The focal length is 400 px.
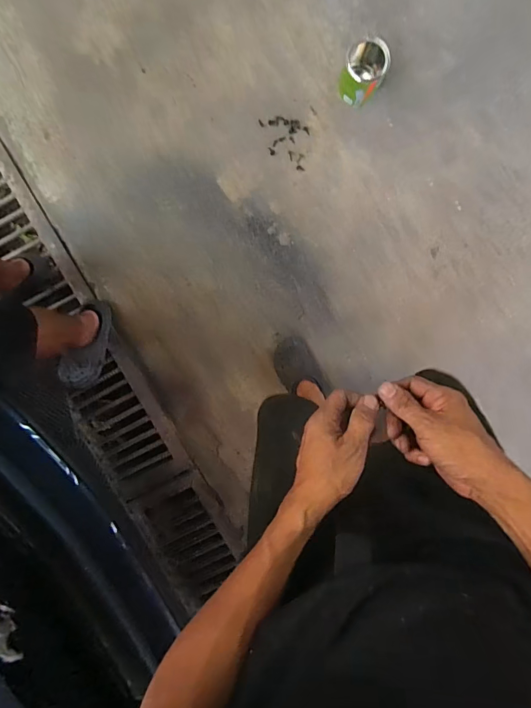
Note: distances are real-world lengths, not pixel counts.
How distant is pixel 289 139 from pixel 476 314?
0.772 meters

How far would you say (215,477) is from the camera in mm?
1354

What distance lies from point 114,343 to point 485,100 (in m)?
1.330

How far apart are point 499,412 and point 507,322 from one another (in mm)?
279

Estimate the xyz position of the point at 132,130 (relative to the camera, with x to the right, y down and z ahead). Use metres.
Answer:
(-0.396, -0.668, 1.180)

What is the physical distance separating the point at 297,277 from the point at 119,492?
94.0 cm

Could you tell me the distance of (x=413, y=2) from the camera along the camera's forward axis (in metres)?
1.110

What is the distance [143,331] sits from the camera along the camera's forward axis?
50.55 inches

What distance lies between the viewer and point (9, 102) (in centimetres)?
119.8

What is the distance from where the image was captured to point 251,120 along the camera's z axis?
1160 mm

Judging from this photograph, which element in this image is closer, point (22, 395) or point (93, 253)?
point (22, 395)

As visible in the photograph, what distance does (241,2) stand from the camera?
1.127 metres

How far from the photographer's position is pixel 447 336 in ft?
4.014

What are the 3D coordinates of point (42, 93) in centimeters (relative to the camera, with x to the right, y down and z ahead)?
(-67.0, -78.1, 118.6)

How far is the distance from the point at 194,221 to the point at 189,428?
669 mm

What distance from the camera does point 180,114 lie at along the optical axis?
3.810ft

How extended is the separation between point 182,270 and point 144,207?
221 millimetres

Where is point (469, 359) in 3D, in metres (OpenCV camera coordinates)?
(0.631, 0.016, 1.221)

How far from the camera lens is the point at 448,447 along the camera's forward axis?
0.383 meters
